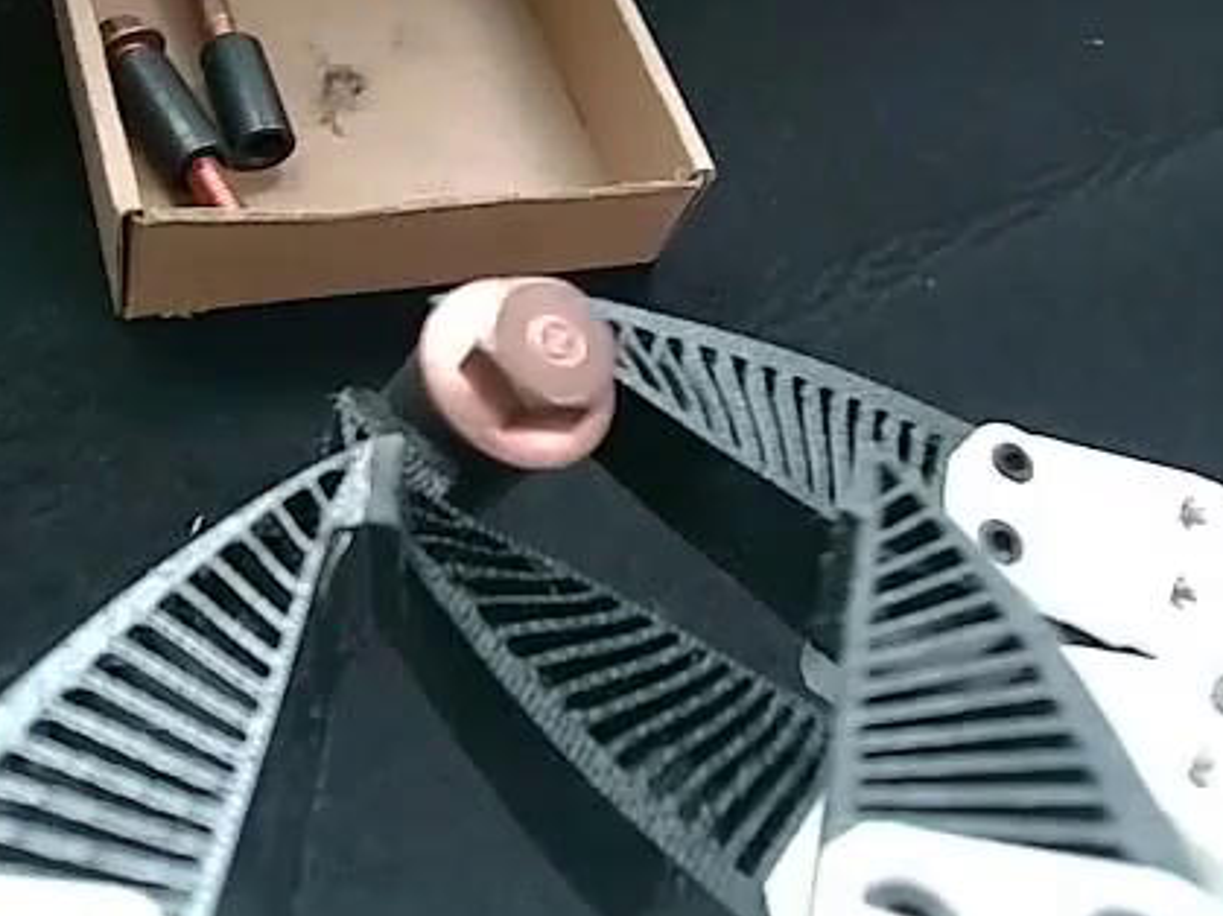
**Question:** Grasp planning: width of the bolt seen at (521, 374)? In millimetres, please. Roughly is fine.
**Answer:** 19 mm.

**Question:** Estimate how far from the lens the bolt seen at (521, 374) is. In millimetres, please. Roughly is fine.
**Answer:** 124 mm.

